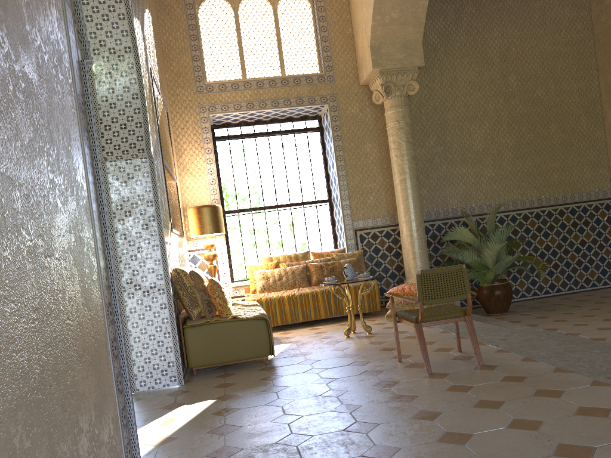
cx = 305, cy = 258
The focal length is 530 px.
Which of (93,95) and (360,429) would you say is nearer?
(360,429)

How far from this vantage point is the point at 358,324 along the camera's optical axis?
1059cm

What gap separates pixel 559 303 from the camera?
40.0 ft

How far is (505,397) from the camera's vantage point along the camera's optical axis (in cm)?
496

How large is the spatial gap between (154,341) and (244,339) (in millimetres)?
1261

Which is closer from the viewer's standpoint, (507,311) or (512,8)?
(507,311)

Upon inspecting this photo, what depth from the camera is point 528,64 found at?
43.7ft

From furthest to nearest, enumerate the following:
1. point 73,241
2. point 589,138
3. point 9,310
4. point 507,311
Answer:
1. point 589,138
2. point 507,311
3. point 73,241
4. point 9,310

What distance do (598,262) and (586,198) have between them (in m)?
1.67

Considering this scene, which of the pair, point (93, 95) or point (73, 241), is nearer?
point (73, 241)

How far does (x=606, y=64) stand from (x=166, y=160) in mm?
11259

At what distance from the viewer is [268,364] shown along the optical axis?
25.5 feet

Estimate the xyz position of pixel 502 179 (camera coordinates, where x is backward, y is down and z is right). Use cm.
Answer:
(-1320, -198, 491)

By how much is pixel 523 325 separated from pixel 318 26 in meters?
8.23

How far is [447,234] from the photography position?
11813 mm

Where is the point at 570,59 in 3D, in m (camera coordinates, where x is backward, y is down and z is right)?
(-13.48, -5.09, 6.77)

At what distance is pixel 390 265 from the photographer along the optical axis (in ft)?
41.9

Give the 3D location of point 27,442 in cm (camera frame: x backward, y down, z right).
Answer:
(-197, 68, -104)

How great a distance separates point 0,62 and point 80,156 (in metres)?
1.14

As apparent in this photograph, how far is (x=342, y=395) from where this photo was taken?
5.72 metres

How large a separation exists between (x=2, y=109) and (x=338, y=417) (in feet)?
12.7

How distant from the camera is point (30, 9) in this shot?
2.70 metres

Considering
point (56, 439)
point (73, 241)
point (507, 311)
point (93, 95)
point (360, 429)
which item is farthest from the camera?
point (507, 311)
